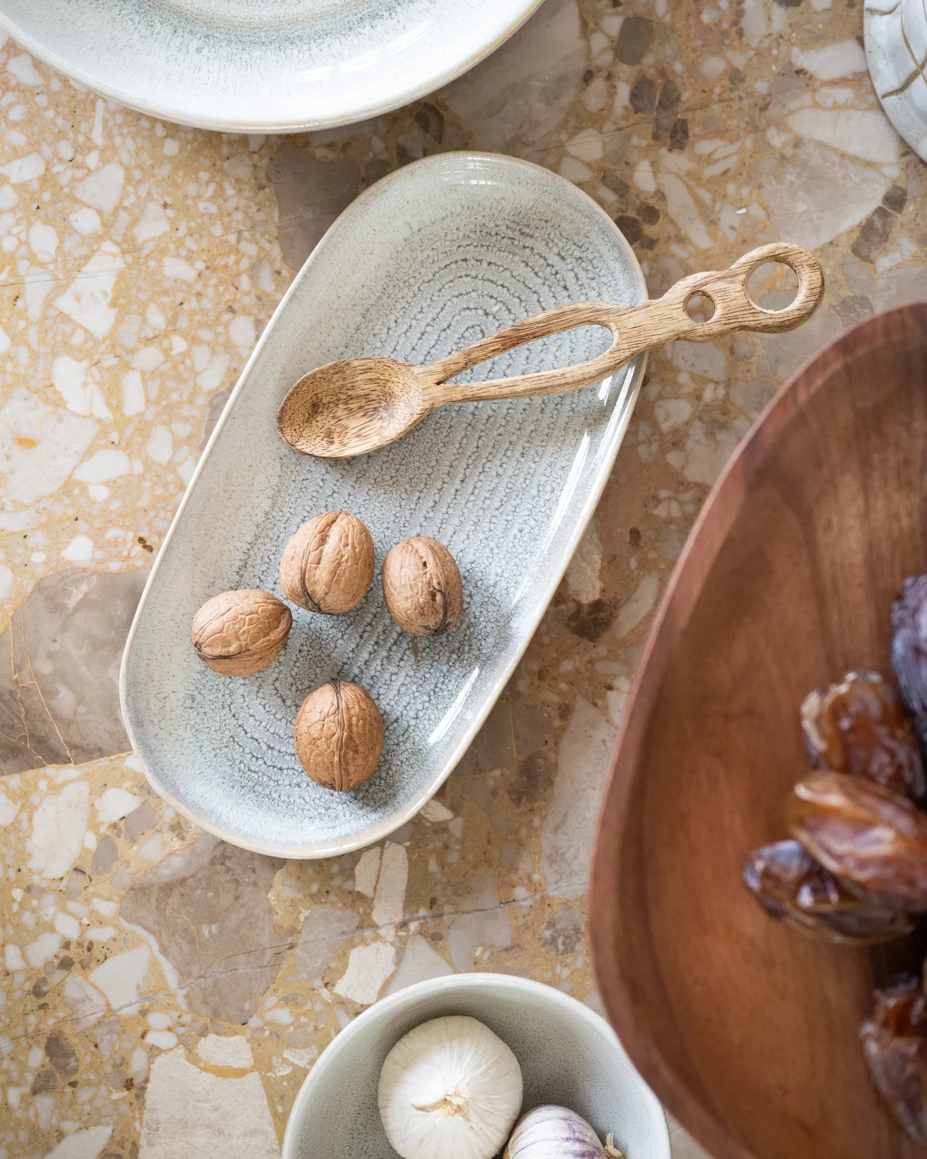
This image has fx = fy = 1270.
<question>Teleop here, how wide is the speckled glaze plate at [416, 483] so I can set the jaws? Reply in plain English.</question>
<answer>From the image, the width of the speckled glaze plate at [416, 483] is estimated at 0.142 meters.</answer>
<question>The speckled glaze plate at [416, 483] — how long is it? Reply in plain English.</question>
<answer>From one end to the other, the speckled glaze plate at [416, 483] is roughly 0.283 meters.</answer>
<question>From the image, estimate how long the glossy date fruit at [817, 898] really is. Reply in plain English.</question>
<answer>The longest measurement of the glossy date fruit at [817, 898] is around 0.043 meters.</answer>
